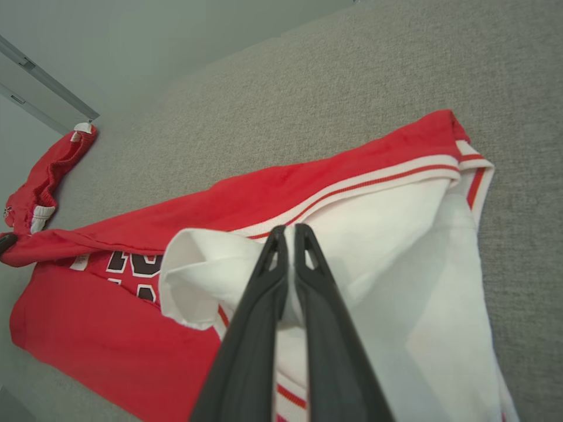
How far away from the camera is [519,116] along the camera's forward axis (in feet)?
0.469

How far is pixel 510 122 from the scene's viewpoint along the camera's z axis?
144mm

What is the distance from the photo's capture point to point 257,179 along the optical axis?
0.198m

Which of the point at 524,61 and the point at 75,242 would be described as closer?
the point at 524,61

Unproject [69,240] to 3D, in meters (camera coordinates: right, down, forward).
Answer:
(-0.206, 0.029, 0.276)

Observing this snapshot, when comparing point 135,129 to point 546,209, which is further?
point 135,129

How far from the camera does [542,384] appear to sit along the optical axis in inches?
3.92

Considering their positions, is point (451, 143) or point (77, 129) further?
point (77, 129)

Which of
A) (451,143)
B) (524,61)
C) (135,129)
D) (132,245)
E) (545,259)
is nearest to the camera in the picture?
(545,259)

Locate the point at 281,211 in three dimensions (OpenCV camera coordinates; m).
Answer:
(0.000, 0.000, 0.173)

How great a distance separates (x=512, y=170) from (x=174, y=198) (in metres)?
0.222

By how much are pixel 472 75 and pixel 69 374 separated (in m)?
0.350

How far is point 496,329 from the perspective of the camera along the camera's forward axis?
0.112 m

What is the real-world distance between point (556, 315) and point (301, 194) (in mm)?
123

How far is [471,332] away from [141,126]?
40.3 cm

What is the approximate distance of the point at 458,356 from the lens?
0.357 feet

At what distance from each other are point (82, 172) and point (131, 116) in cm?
10.6

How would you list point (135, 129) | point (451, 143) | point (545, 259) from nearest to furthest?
point (545, 259)
point (451, 143)
point (135, 129)

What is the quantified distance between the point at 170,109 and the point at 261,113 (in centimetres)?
16.9

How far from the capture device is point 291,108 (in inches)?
9.16

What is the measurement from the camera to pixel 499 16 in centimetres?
18.1

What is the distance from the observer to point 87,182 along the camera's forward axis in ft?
1.231

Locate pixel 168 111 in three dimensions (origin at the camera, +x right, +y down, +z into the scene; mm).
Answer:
(-141, -125, 358)
